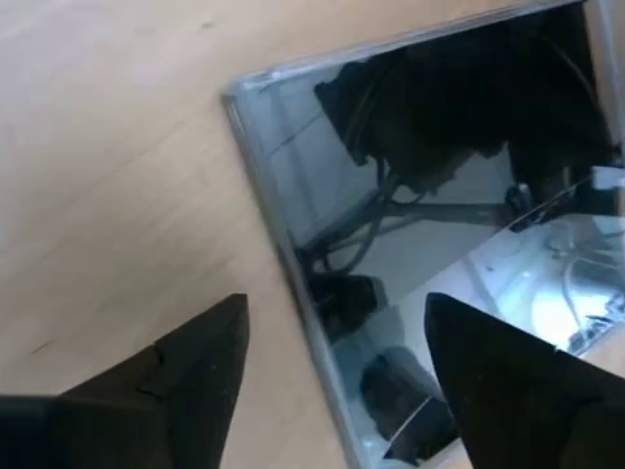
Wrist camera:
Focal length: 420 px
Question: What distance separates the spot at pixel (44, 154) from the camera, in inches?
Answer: Roughly 3.2 in from the viewpoint.

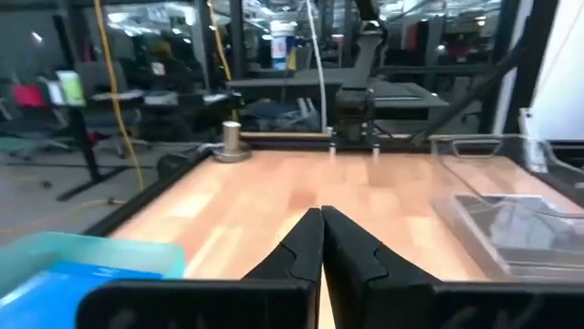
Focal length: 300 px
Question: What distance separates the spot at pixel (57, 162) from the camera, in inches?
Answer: Roughly 137.8 in from the viewpoint.

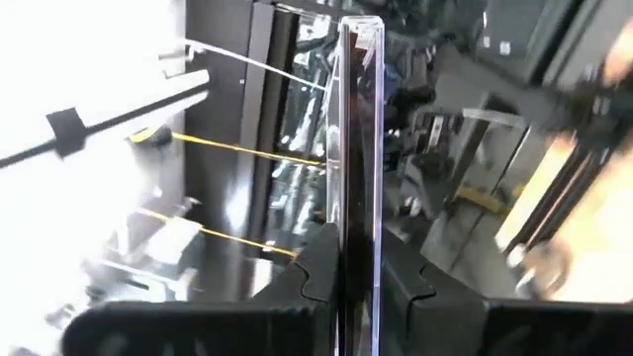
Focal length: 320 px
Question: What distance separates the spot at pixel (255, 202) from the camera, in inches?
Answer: Roughly 157.4 in from the viewpoint.

